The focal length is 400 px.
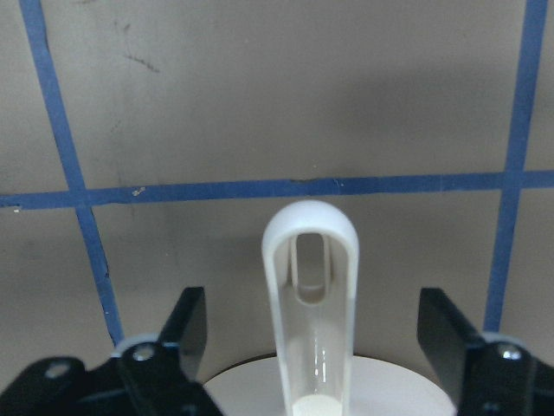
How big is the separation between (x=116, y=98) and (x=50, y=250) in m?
0.103

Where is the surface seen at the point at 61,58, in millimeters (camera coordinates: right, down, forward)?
(-111, -76, 203)

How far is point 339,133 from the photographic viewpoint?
0.207m

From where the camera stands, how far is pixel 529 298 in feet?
0.759

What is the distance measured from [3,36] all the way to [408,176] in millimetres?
220

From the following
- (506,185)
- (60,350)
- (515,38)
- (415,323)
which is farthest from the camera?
(60,350)

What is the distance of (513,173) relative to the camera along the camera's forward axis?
8.23 inches

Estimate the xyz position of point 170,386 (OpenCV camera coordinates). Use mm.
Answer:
(-25, 40, 89)

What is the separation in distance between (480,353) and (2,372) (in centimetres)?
30.4

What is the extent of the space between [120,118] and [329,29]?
11.6 cm

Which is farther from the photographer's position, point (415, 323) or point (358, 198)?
point (415, 323)

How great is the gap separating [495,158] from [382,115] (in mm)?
63

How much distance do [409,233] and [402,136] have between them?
54 mm

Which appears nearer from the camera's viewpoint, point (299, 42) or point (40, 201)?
point (299, 42)

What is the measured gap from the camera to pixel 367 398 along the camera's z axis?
242 millimetres

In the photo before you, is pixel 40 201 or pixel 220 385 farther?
pixel 220 385

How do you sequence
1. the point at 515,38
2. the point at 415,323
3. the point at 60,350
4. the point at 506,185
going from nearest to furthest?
the point at 515,38, the point at 506,185, the point at 415,323, the point at 60,350

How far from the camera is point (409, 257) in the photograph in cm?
22.8

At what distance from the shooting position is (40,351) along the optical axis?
10.41 inches

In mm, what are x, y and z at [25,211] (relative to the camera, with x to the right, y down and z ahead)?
(-148, 3, 232)

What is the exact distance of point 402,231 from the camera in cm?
22.3

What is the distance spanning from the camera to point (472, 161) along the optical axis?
208 millimetres

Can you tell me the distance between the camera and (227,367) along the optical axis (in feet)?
0.853
